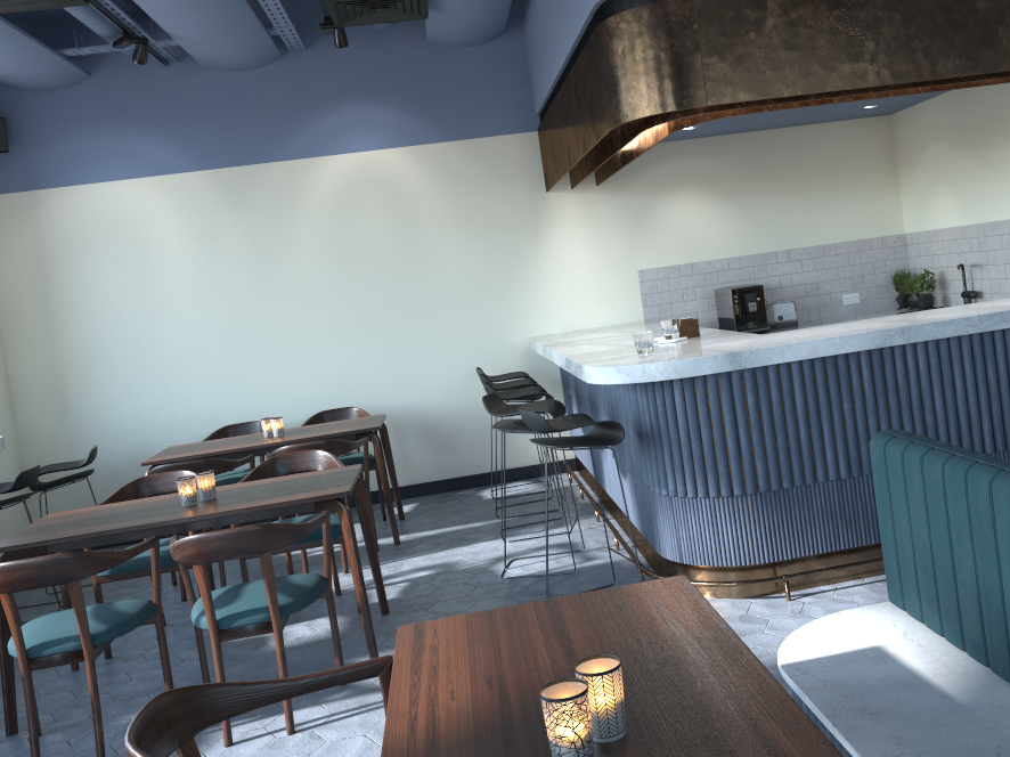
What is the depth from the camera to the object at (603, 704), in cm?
167.6
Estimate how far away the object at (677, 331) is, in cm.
549.7
